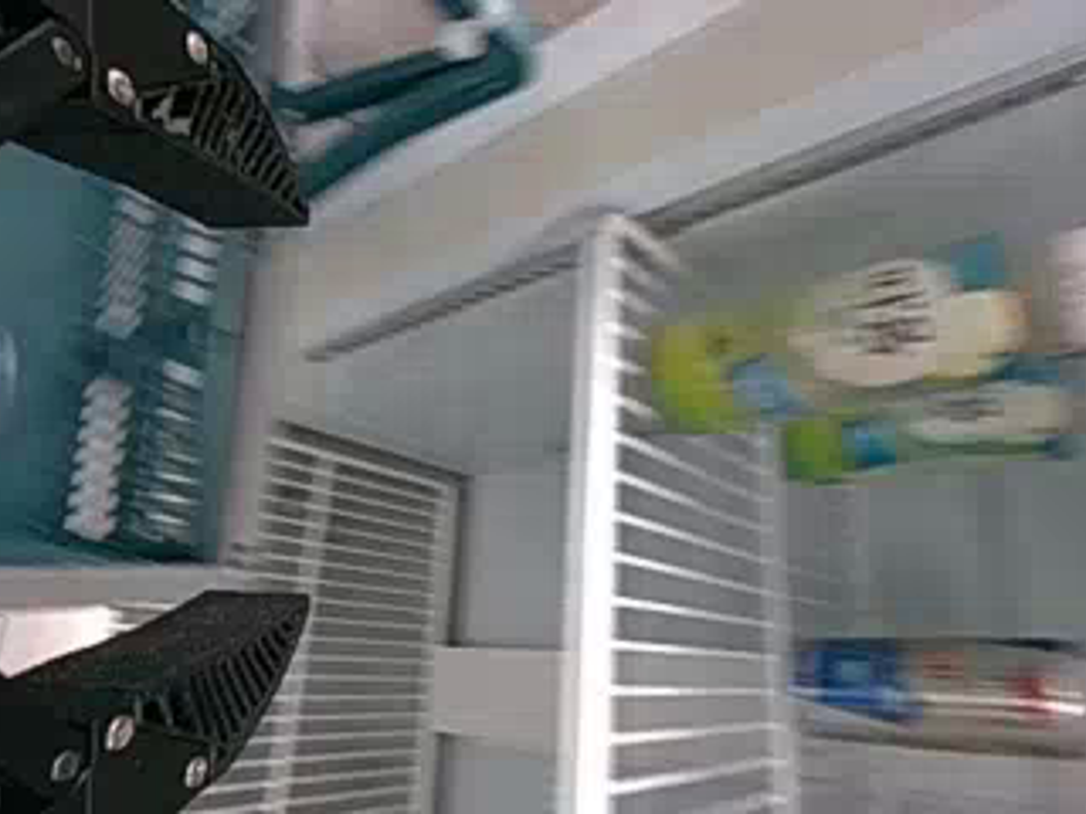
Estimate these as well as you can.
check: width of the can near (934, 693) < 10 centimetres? Yes.
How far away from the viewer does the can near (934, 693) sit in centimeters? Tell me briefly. The can near (934, 693) sits 34.5 centimetres from the camera.
